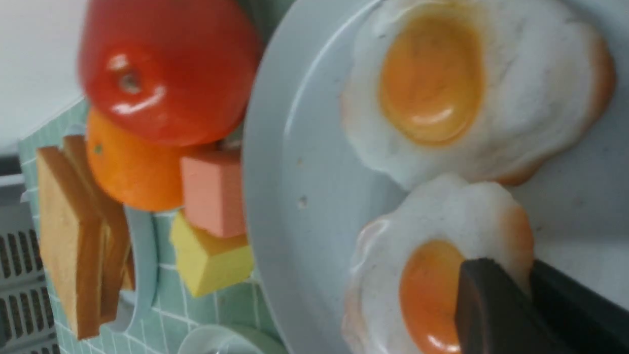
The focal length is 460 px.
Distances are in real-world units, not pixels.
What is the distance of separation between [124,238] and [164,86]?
0.20m

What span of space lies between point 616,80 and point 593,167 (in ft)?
0.08

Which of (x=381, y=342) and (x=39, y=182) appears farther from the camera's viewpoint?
(x=39, y=182)

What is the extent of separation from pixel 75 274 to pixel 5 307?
68.9 centimetres

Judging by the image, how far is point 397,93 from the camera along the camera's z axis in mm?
155

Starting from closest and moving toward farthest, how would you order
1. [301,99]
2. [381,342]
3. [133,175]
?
[381,342], [301,99], [133,175]

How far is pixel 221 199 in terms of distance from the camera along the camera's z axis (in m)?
0.22

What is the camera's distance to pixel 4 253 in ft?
2.90

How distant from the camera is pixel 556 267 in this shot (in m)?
0.14

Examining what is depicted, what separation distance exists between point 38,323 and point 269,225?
2.941ft

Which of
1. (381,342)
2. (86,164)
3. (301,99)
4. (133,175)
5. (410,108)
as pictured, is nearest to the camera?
(381,342)

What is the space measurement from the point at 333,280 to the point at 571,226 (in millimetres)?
108

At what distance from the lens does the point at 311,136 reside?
8.04 inches

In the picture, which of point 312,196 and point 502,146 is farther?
point 312,196

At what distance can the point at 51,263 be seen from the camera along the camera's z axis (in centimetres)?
40.4

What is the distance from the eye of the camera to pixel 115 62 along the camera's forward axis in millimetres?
176

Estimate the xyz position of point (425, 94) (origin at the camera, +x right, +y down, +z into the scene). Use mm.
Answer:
(36, -26, 148)

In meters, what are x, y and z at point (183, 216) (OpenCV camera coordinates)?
(-0.070, 0.021, 0.246)

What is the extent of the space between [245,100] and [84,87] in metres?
0.07

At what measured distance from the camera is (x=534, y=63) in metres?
0.13

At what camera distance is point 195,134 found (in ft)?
0.67

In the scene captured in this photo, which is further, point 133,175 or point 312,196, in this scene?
point 133,175

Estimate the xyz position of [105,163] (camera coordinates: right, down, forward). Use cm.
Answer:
(-11.4, -0.8, 25.4)
